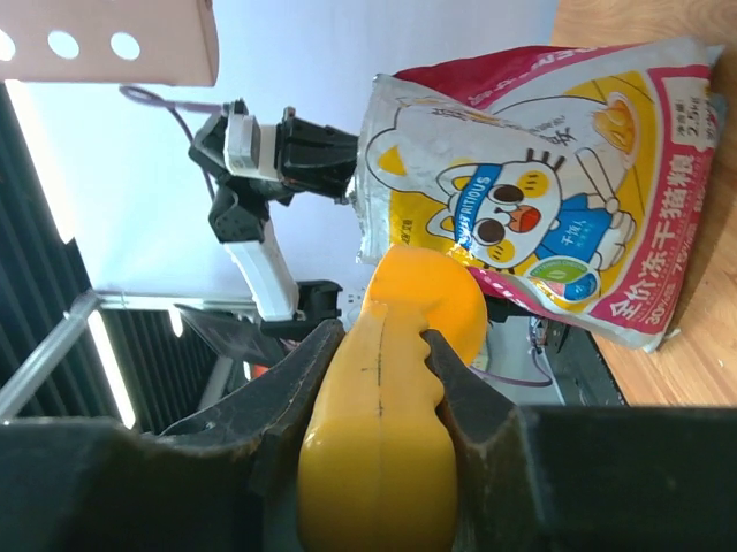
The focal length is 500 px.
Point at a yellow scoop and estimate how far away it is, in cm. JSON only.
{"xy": [377, 472], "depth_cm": 7.1}
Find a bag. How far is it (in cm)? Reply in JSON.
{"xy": [537, 148], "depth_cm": 34.1}
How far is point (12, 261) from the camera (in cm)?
241.4
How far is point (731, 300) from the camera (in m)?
0.39
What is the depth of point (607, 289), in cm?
41.1
